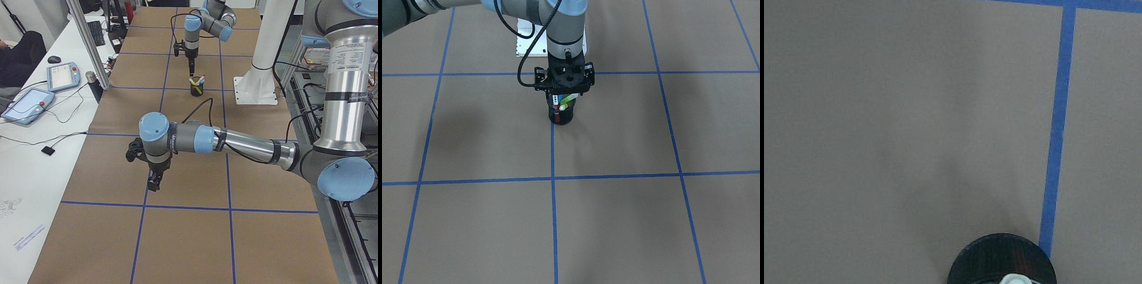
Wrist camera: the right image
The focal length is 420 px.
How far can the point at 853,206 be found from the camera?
329 mm

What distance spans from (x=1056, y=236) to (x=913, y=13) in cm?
20.2

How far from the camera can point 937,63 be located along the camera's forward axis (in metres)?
0.319

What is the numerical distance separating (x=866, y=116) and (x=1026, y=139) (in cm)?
12.3

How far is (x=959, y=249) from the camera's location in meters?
0.325

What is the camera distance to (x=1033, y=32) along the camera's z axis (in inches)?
12.27

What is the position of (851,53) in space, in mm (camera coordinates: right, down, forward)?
(-78, -68, 324)

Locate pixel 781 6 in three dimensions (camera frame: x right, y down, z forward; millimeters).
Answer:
(-132, -105, 327)

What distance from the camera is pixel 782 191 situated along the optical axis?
1.094 feet

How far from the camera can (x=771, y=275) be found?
337 mm

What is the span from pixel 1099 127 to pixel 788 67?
243mm

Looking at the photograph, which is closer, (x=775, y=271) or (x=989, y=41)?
(x=989, y=41)

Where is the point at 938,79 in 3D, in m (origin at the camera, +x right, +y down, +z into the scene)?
(-0.011, -0.048, 0.320)

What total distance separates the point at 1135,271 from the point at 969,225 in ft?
0.431

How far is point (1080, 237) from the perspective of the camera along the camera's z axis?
31.7 centimetres

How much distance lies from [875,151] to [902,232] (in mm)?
65

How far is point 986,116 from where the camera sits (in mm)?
318

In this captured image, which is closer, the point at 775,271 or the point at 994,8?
the point at 994,8

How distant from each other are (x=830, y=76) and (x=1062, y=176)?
19.3cm

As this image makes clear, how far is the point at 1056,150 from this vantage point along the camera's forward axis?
315 millimetres
